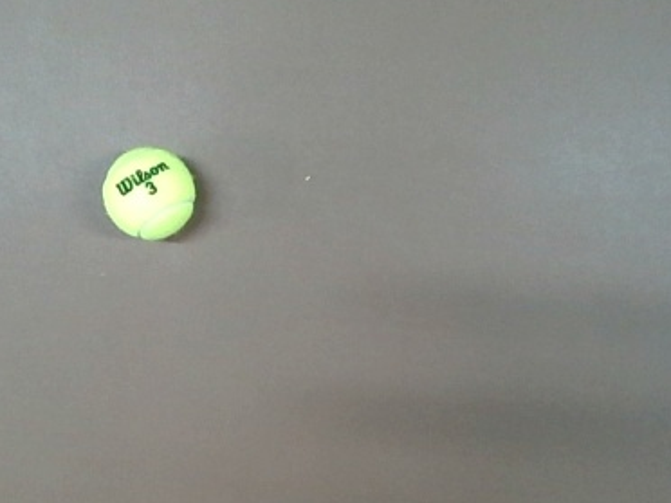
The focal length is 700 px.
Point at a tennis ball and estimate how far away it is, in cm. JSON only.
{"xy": [147, 190], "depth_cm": 50.3}
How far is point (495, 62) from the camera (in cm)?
53.8
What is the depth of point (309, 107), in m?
0.55
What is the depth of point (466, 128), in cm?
54.8
